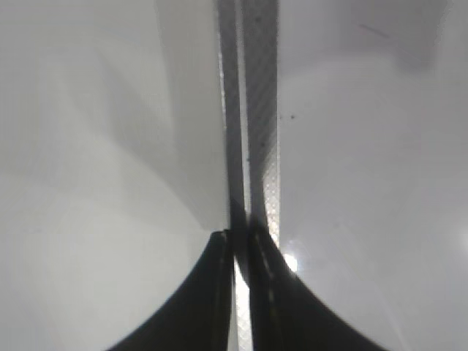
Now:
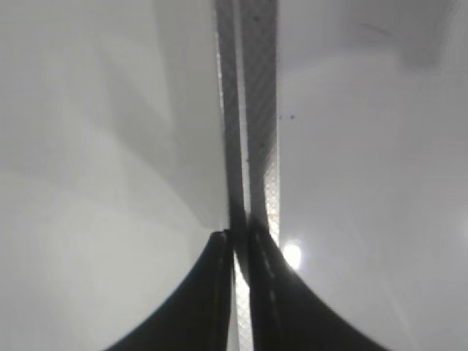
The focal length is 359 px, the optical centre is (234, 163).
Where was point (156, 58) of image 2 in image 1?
[159, 76]
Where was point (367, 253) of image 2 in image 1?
[365, 267]
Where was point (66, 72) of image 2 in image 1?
[71, 90]
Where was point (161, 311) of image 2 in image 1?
on the gripper
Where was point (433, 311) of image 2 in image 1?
[431, 324]
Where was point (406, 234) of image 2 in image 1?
[404, 248]
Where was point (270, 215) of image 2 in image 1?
moved
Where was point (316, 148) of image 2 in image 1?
[315, 163]
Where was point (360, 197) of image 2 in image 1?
[357, 212]
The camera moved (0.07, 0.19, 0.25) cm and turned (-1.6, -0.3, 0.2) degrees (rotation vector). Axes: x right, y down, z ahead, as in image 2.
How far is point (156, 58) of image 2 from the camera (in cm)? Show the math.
Match in image 1: (159, 76)
Lens distortion: small
With the camera's turn undone = (159, 76) rotated by (1.6, 0.3, -0.2) degrees = (160, 66)
Parallax in y = 66 - 58 = 8 px, too small to triangulate
Estimated depth ≈ 11.0 cm
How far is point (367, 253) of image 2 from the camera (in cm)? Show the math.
Match in image 1: (365, 267)
Lens distortion: small
With the camera's turn undone = (365, 267) rotated by (1.6, 0.3, -0.2) degrees = (366, 256)
Parallax in y = 256 - 253 = 3 px, too small to triangulate
Estimated depth ≈ 14.2 cm
